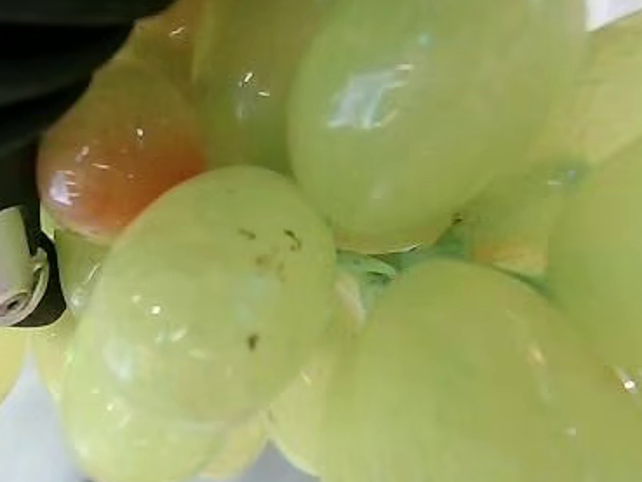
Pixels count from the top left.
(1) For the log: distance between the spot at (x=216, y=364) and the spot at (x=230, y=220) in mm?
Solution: 18 mm
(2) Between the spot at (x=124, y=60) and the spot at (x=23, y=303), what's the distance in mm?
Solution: 41 mm
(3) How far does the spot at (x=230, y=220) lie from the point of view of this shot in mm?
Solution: 69 mm
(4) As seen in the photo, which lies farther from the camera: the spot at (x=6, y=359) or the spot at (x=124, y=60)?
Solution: the spot at (x=6, y=359)
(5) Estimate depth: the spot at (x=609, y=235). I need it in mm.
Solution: 65 mm
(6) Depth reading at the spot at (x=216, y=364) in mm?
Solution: 66 mm
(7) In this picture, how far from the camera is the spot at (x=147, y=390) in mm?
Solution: 67 mm
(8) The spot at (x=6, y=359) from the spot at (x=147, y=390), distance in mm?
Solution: 63 mm
